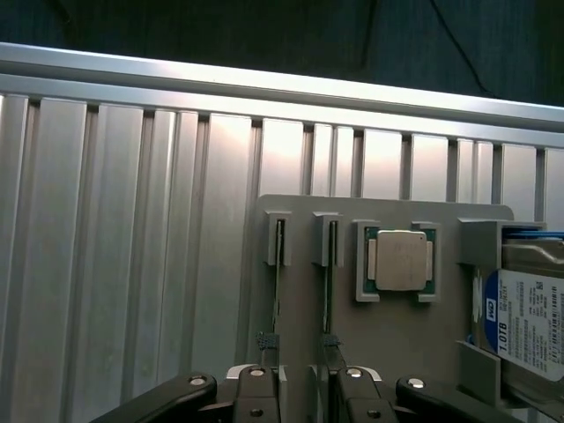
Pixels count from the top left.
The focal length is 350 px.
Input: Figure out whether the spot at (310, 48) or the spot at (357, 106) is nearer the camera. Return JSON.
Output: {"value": "spot at (357, 106)"}
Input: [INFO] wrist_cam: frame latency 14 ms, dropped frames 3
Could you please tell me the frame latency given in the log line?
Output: The frame latency is 14 ms.
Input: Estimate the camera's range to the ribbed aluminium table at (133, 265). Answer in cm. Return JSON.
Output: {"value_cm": 24.8}
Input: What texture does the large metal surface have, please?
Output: Parallel raised ridges and grooves
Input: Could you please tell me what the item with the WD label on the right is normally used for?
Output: Storing computer data
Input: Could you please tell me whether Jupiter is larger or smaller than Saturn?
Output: Jupiter is larger than Saturn.
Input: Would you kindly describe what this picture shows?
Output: A black gripper reaches over a grey holder containing upright circuit boards, a square processor and a hard drive, all on a ridged metal surface.
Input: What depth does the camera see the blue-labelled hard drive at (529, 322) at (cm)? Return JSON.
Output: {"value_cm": 21.1}
